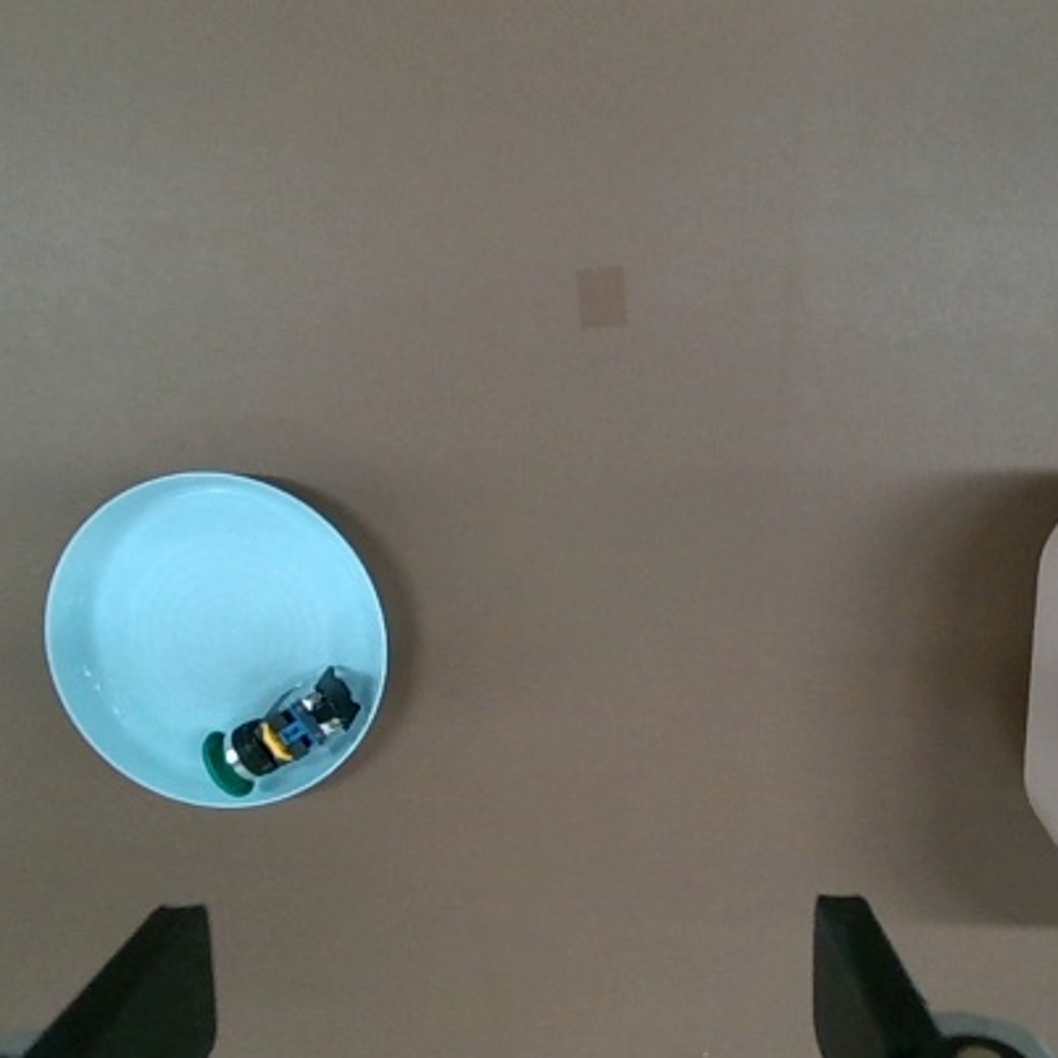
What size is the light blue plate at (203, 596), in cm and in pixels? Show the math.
Physical span ≈ 18.4 cm
Edges: (46, 640), (385, 640)
Apparent span = 385 − 46 = 339 px
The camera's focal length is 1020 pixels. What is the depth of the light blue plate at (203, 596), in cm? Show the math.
Distance from the camera = focal length × physical span / apparent span = 1020 × 18.4 / 339 = 55.4 cm
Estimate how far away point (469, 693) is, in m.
0.56
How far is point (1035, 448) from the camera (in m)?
0.53
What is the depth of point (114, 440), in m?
0.55
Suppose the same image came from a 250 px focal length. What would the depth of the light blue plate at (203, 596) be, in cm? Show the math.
Distance from the camera = focal length × physical span / apparent span = 250 × 18.4 / 339 = 13.6 cm
